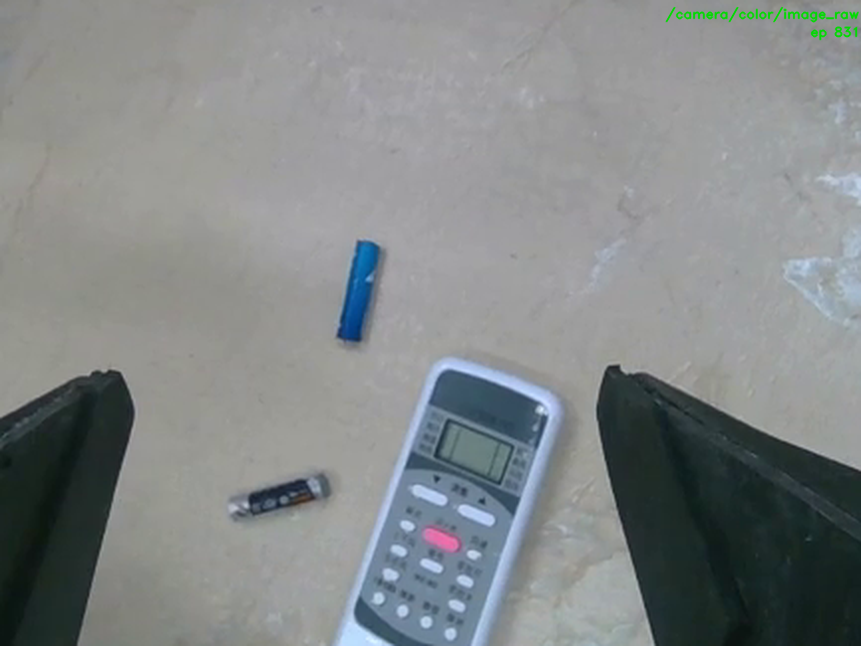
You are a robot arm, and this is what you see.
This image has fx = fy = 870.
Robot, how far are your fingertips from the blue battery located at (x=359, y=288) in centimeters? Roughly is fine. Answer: approx. 22 cm
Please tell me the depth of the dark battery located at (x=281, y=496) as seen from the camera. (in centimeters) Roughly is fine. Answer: approx. 35 cm
